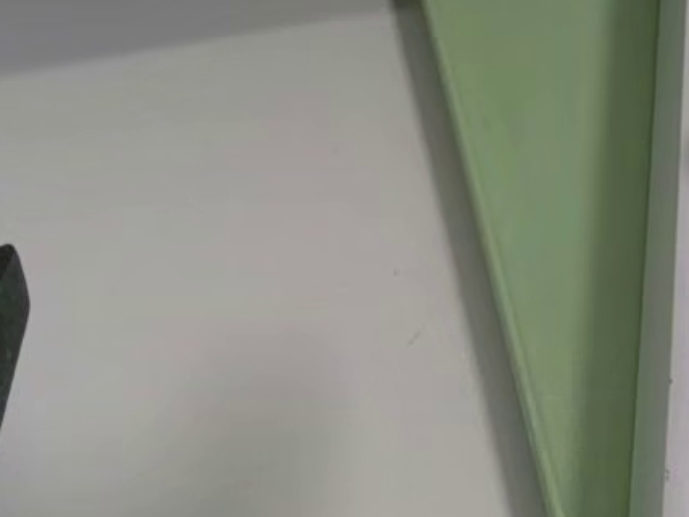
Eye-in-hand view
The point at <289, 319> lies at roughly 28.3 cm from the camera.
From the viewpoint of this photo, the point at <431, 149> is 30.4 cm away.
The point at <220, 435> lies at roughly 26.9 cm from the camera.
The point at <489, 430> has a depth from the camera of 26.8 cm.
The point at <189, 160> has a depth from the camera of 30.4 cm.
Relative to the camera, the point at <184, 416> sits at a depth of 27.1 cm.
The point at <276, 130> appears at a camera distance of 30.8 cm.
Going straight from the point at <276, 130> to the point at <189, 160> covers 2.7 cm.
